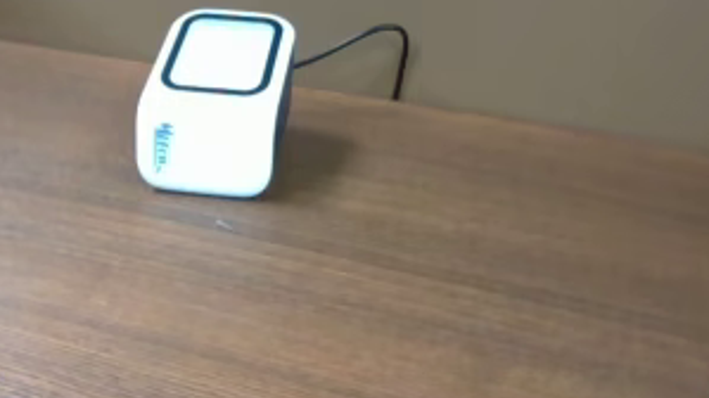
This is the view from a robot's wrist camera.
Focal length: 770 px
### I'd like the distance from the camera to pixel 266,150. Answer in cm.
roughly 48.0 cm

### From where the camera stands, is pixel 221,351 or pixel 579,58 closer?
pixel 221,351

### Compared with pixel 643,223, is pixel 655,88 farther from the camera?
yes

### How far is pixel 295,100 from where the picture was taken? Answer in cm.
roughly 63.1 cm

### I'm wondering how far pixel 266,150 is from pixel 655,88. Answer in cm.
roughly 31.1 cm

